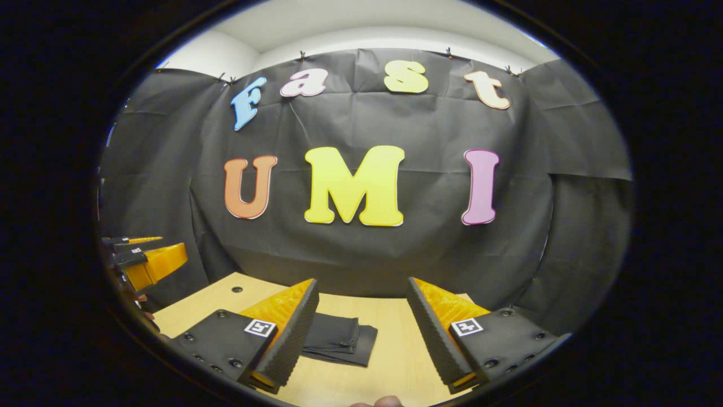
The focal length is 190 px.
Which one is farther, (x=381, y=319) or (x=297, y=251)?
(x=297, y=251)

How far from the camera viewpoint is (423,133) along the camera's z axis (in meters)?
0.577

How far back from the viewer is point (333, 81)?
1.996ft

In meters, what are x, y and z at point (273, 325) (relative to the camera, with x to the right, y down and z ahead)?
(-0.045, 0.066, 0.064)

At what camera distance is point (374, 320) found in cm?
51.4

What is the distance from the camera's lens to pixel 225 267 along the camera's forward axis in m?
0.706

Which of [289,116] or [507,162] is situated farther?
[289,116]

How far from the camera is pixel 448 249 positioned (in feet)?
1.936

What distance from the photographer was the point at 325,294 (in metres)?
0.669

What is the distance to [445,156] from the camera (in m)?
0.567

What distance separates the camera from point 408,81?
1.915 ft

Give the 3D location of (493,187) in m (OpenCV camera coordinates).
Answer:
(0.485, -0.090, 0.543)

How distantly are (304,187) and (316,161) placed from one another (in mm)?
115

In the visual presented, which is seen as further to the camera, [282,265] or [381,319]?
[282,265]

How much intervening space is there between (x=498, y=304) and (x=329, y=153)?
107.3 centimetres

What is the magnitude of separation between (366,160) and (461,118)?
17.29 inches

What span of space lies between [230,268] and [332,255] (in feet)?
2.004

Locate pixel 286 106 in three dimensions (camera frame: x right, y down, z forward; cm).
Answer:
(-33.3, -50.4, 61.9)

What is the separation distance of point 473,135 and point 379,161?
0.398 metres

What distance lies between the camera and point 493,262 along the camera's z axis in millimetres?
578

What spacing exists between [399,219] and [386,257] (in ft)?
0.516
